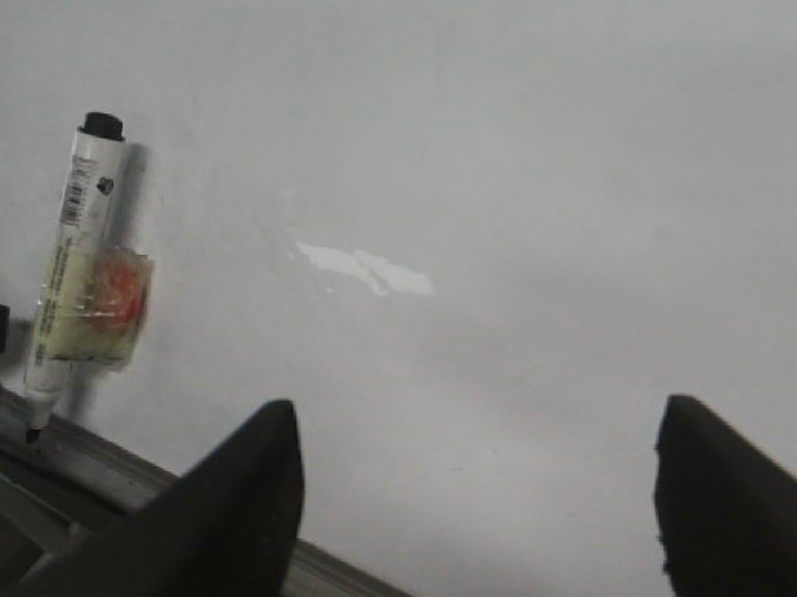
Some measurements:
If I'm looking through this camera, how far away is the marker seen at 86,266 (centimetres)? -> 28.7 cm
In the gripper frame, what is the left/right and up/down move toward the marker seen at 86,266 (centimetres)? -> 15.0 cm left and 3.6 cm down
